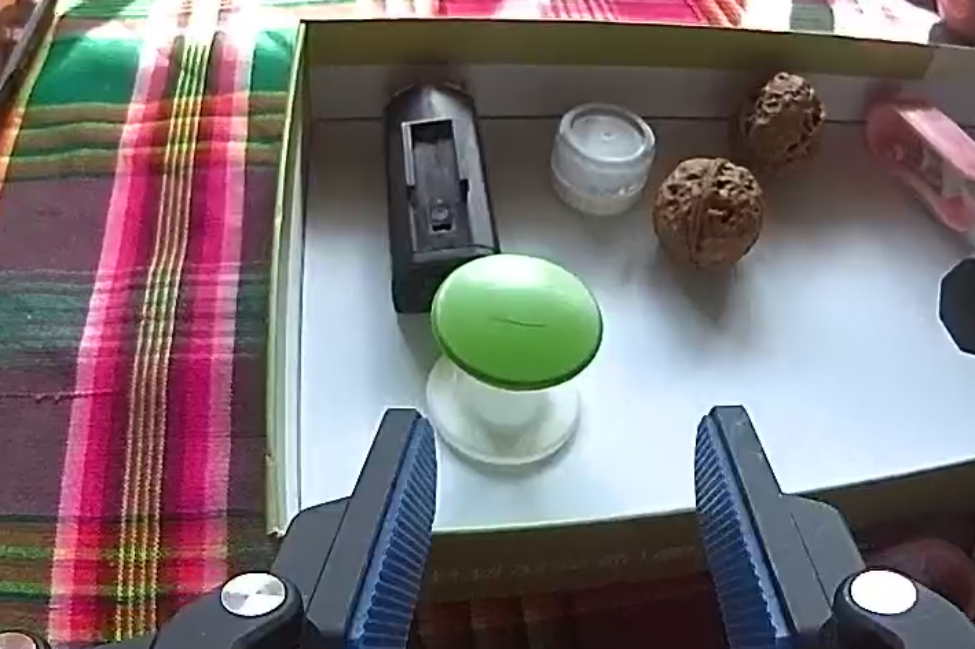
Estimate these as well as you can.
**In the wrist camera image, does the walnut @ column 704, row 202 need to be moved right or left to be at the pink clip?**
right

**Check this for me: is the walnut narrower than 2 inches? Write 1 for yes and 0 for no.**
1

